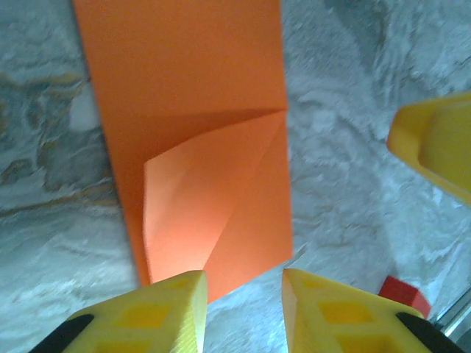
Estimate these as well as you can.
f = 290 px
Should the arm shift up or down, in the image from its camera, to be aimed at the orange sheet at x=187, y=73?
Shift up, then it points at the orange sheet at x=187, y=73.

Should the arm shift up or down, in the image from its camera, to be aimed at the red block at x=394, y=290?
Shift down, then it points at the red block at x=394, y=290.

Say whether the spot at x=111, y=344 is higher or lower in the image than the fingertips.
In the image, the spot at x=111, y=344 appears lower than the fingertips.

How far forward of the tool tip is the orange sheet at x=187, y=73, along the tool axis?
64 millimetres along the approach axis.

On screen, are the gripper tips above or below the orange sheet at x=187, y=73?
The gripper tips appear below the orange sheet at x=187, y=73 in the photo.

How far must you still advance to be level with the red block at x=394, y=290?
Still 137 millimetres.

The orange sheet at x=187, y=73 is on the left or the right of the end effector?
Left, I think.

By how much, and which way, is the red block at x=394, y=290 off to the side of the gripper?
It comes to 149 millimetres right.

